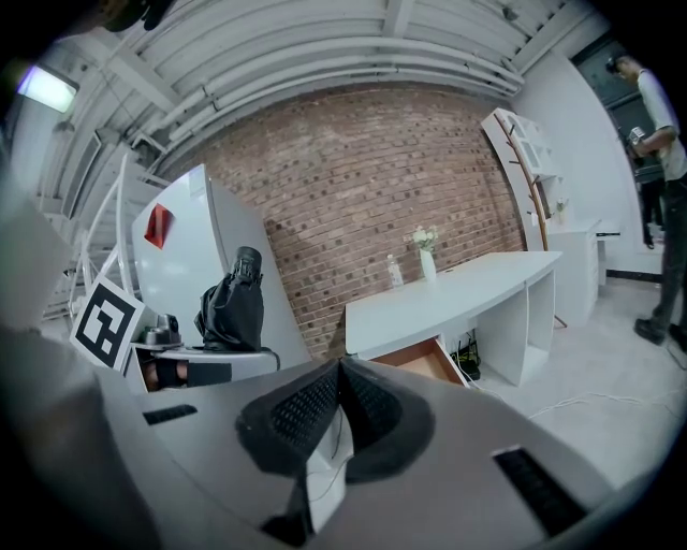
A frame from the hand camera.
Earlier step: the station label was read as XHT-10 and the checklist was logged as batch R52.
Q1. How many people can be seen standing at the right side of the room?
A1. One

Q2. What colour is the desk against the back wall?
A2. White

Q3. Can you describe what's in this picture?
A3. A wide-angle view over a gripper shows a room with a brick wall, a white desk holding flowers and a bottle, a black robotic-looking device on the left and a person standing on the right.

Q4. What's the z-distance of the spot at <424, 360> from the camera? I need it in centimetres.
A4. roughly 58.3 cm

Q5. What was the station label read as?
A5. The station label was read as XHT-10.

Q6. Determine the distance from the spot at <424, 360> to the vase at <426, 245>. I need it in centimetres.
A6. roughly 60.2 cm

